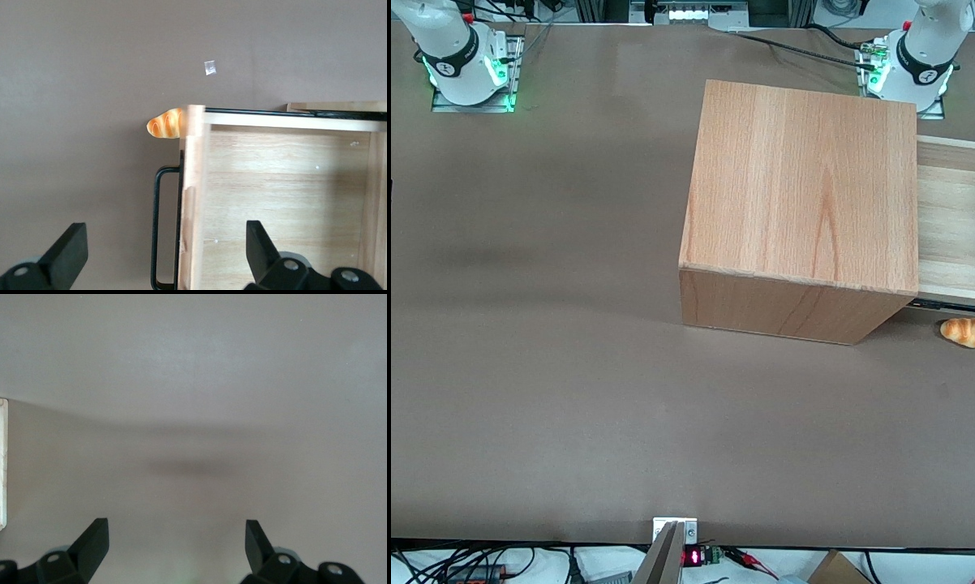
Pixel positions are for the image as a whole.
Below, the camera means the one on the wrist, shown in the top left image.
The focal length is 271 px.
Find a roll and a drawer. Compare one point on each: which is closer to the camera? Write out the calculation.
Roll: at (165, 123), depth ≈ 55.7 cm
Drawer: at (280, 193), depth ≈ 40.3 cm
Compare the depths: 40.3 < 55.7
Answer: drawer
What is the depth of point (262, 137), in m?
0.392
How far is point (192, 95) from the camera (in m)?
0.589
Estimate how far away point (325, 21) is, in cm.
60.0
